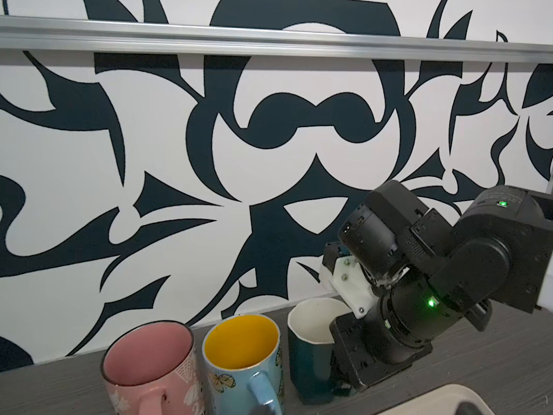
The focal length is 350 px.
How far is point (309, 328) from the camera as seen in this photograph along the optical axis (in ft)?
1.47

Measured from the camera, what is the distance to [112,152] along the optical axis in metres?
0.54

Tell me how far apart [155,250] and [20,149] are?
0.19 m

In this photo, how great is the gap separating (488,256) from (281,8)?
1.440ft

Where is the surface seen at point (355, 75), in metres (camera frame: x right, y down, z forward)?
(0.131, -0.199, 0.557)

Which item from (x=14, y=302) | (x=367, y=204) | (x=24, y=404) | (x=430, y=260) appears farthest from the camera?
(x=14, y=302)

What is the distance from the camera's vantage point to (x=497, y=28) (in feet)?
1.85

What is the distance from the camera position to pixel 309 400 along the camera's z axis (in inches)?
17.34

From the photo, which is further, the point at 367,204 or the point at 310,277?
the point at 310,277

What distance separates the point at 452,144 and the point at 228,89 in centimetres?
42.2

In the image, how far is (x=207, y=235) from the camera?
60.4cm

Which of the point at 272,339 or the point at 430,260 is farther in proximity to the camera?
the point at 272,339

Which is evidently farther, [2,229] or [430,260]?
[2,229]

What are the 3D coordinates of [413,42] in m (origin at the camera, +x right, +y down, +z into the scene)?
(0.215, -0.240, 0.518)

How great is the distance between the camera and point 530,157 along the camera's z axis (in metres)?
0.68

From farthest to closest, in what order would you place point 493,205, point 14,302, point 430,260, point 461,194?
point 461,194 → point 14,302 → point 430,260 → point 493,205

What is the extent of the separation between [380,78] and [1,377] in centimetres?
67.9

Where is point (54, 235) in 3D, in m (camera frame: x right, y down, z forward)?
(-0.290, 0.038, 0.561)

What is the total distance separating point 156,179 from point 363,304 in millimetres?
366

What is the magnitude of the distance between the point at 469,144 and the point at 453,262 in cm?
53.6

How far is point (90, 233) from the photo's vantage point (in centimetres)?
56.9

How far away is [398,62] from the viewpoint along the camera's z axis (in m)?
0.56

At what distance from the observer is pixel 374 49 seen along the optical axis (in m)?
0.52
